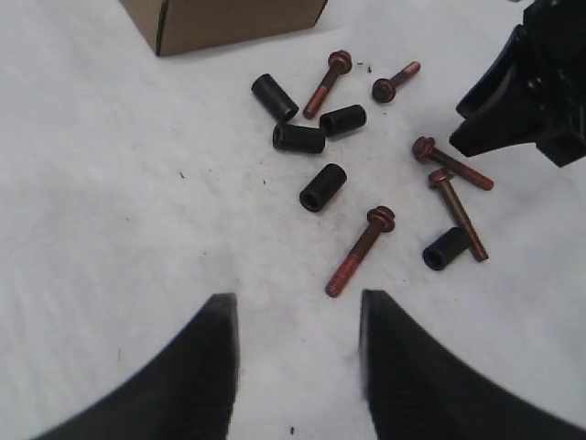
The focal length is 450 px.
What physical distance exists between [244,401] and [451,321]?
151 mm

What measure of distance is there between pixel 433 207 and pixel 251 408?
20.6 cm

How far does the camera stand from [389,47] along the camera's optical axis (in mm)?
449

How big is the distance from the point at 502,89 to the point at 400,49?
0.671 ft

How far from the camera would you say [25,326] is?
21.6 cm

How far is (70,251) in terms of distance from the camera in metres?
0.241

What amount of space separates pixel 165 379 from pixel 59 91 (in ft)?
0.880

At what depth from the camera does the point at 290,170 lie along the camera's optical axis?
0.323 m

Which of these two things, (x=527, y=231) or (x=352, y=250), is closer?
(x=352, y=250)

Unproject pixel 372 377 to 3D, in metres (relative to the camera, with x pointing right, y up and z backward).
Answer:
(0.018, -0.041, -0.106)

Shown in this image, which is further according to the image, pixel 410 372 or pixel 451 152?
pixel 451 152

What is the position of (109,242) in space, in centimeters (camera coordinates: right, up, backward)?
(-10.1, -2.3, -25.0)

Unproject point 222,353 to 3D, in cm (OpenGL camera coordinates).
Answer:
(-1.6, -3.3, -9.9)

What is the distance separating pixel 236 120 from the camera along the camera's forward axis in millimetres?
329

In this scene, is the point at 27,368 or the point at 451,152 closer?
the point at 27,368

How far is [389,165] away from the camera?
1.188ft

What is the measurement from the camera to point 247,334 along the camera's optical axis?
0.822 feet

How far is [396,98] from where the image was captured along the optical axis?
1.347ft

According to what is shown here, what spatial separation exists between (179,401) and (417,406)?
0.038 m

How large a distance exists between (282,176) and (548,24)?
0.179 m

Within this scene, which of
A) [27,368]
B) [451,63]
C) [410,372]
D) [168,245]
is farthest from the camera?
[451,63]

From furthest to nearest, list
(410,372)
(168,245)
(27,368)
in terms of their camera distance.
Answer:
1. (168,245)
2. (27,368)
3. (410,372)

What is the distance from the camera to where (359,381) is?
25.9cm
